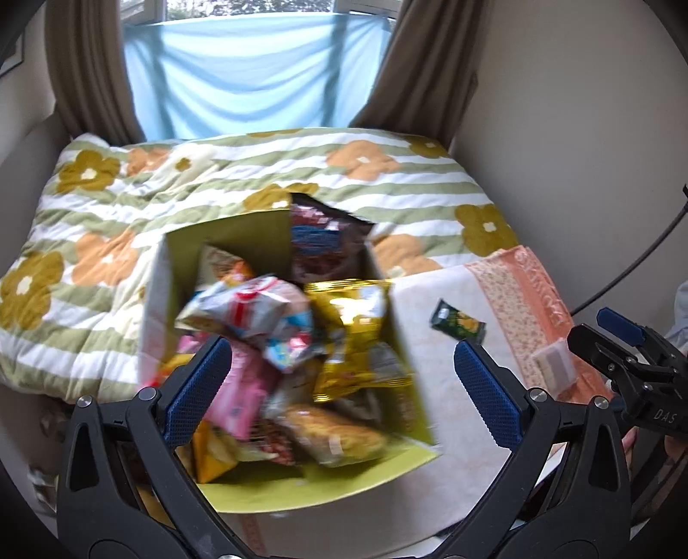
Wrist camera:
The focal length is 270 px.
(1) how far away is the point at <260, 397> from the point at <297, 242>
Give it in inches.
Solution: 6.9 inches
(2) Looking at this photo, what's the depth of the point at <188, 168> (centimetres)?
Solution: 80.6 centimetres
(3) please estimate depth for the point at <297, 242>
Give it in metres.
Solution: 0.303 metres
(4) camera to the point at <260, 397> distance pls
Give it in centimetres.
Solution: 22.3 centimetres
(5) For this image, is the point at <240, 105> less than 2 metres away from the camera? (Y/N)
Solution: Y
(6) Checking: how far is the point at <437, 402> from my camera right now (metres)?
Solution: 0.315 metres
